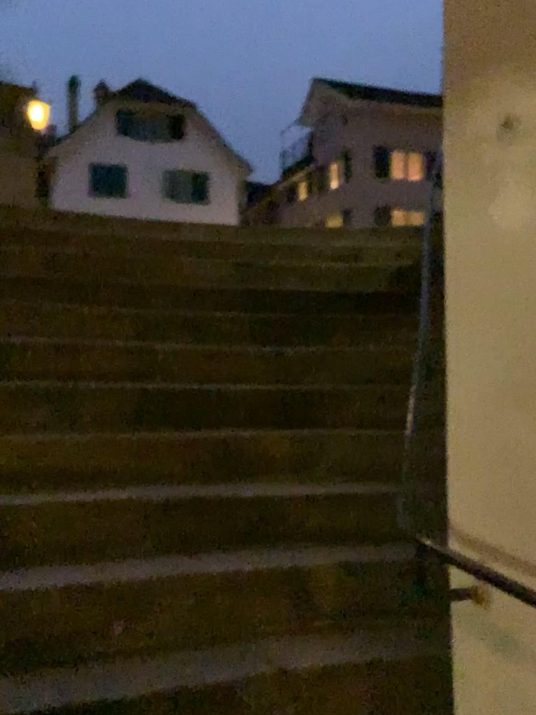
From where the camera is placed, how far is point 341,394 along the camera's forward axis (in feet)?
12.3

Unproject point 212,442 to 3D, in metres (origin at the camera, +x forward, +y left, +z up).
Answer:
(3.30, 0.20, -0.30)

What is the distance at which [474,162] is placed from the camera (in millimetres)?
1671

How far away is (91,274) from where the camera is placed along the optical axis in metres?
4.61

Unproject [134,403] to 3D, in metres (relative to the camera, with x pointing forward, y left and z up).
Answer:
(3.49, 0.50, -0.17)

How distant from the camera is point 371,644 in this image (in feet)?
7.72

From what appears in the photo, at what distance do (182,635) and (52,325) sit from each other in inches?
77.8

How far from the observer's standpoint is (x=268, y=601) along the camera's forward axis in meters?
2.53

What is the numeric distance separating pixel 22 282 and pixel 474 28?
3.07m

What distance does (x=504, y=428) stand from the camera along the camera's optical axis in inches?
62.5

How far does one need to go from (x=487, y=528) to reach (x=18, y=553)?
54.3 inches

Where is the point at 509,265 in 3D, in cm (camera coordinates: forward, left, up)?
(159, -42, 16)

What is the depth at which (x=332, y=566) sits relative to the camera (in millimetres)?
2703

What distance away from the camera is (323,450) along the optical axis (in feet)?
10.9

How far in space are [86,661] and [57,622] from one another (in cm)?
12

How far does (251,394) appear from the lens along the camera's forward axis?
12.1ft
